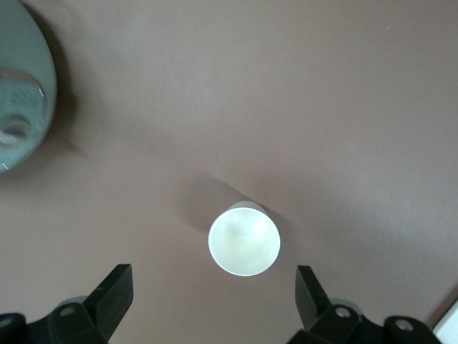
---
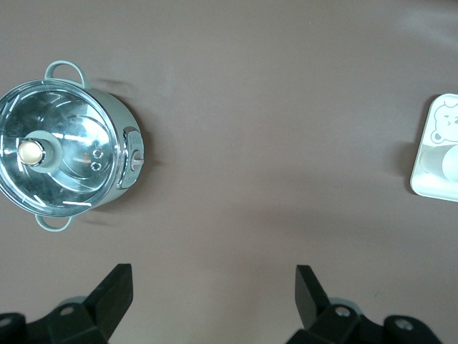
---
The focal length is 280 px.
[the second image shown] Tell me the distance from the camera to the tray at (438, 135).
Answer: 23.2 in.
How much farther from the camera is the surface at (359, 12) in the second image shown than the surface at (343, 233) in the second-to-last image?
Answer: 7.5 in.
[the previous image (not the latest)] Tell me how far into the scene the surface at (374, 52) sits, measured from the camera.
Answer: 13.2 in.
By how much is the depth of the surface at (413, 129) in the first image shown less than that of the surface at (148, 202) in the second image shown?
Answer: 11.2 in.
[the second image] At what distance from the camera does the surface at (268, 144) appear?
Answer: 23.9 in.
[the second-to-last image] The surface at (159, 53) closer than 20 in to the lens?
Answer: Yes.
